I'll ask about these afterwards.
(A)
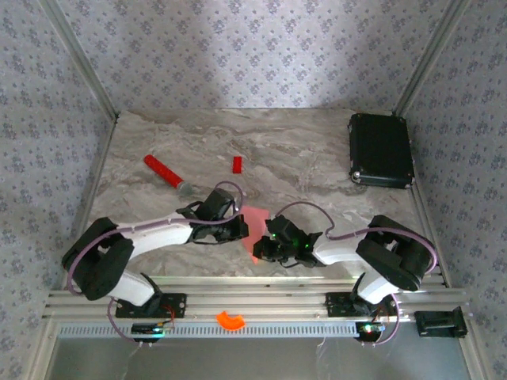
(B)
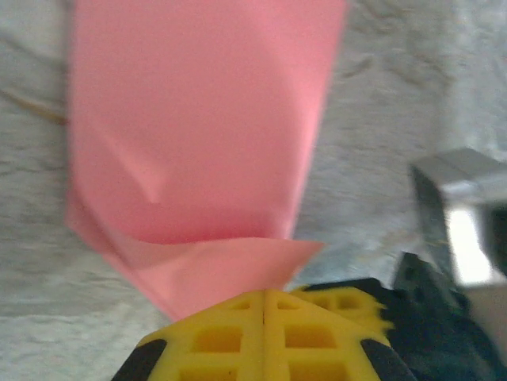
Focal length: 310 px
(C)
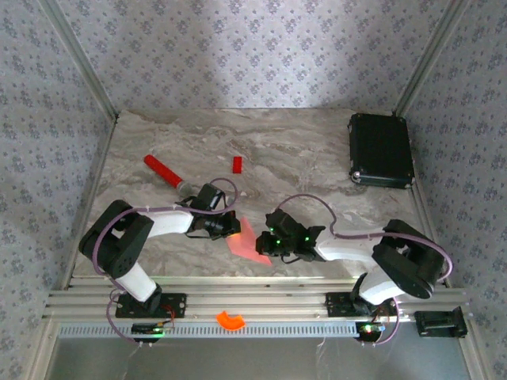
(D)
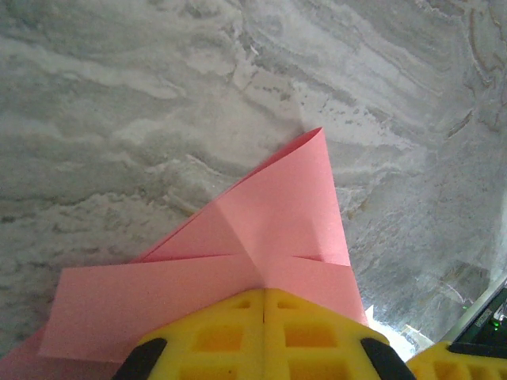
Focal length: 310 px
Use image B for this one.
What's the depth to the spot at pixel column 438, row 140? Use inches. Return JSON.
{"value_in": 9.1}
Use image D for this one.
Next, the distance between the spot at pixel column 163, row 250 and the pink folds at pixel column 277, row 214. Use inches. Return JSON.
{"value_in": 1.3}
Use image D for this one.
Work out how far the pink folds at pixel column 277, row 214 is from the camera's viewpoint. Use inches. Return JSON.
{"value_in": 3.3}
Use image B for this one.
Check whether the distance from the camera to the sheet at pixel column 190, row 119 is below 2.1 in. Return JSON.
{"value": false}
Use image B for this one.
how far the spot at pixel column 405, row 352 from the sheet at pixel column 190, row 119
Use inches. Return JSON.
{"value_in": 4.4}
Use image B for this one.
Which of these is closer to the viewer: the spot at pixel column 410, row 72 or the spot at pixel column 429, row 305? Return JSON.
{"value": "spot at pixel column 429, row 305"}
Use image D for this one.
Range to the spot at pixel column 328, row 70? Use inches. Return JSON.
{"value_in": 3.2}
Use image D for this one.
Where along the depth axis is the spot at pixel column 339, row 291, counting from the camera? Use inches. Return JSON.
{"value_in": 4.5}
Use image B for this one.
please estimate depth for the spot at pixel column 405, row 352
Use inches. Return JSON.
{"value_in": 4.3}
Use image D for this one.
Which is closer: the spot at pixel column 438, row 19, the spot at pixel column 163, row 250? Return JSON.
{"value": "spot at pixel column 163, row 250"}
